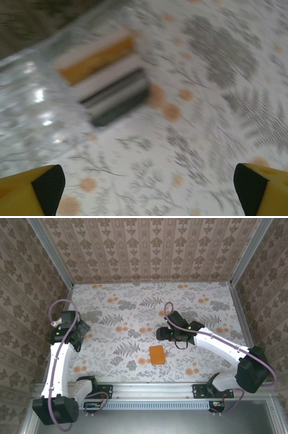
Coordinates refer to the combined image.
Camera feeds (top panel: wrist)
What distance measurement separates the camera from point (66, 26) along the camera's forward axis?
0.322 metres

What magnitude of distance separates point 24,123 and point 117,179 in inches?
6.20

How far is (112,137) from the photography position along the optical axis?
0.265 meters

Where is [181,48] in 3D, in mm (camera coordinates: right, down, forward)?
(63, -103, 301)

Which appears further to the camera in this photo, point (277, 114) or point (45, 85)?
point (277, 114)

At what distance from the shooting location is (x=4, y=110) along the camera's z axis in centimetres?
25.0

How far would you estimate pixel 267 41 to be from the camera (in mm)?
327

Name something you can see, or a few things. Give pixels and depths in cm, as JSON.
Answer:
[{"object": "credit cards", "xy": [106, 86], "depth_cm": 20.5}]

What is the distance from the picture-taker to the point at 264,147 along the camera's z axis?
0.296m

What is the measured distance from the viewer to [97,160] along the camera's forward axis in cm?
25.7

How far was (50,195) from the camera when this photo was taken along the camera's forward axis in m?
0.081

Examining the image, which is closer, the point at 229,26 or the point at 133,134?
the point at 133,134

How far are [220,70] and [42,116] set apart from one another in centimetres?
29.8

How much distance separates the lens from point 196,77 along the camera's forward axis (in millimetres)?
297

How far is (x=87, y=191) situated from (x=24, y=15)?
0.269 m

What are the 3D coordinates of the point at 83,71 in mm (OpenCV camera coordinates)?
(-66, -39, 186)

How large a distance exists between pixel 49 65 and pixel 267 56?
1.246ft

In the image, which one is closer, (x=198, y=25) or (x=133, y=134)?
(x=133, y=134)
